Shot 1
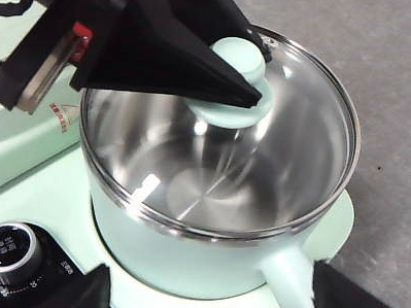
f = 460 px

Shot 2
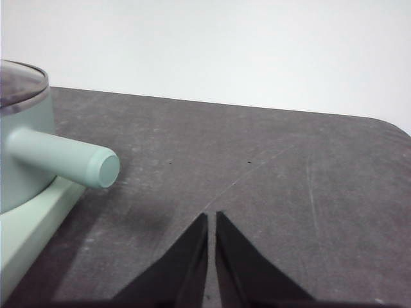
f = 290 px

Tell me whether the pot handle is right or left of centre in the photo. left
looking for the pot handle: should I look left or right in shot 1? right
